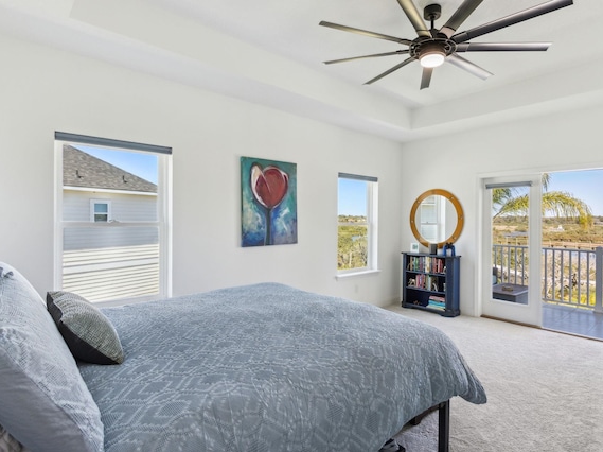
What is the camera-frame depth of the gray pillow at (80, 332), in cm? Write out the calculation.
Opposite edges: (65, 291), (106, 365)
Physical size across the view ≈ 32.7 cm
Apparent size = √((106 − 65)² + (365 − 291)²) = 85 px
Focal length ≈ 360 px
Depth = focal length × physical size / apparent size = 360 × 32.7 / 85 = 138.5 cm
